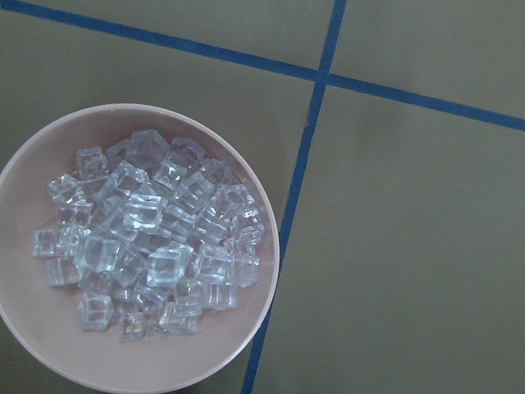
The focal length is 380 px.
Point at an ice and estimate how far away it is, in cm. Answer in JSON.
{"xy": [95, 308], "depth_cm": 30.8}
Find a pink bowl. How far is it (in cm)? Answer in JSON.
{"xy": [38, 312], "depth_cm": 28.7}
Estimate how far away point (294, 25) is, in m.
0.333
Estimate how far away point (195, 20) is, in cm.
33.3
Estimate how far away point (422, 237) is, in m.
0.353
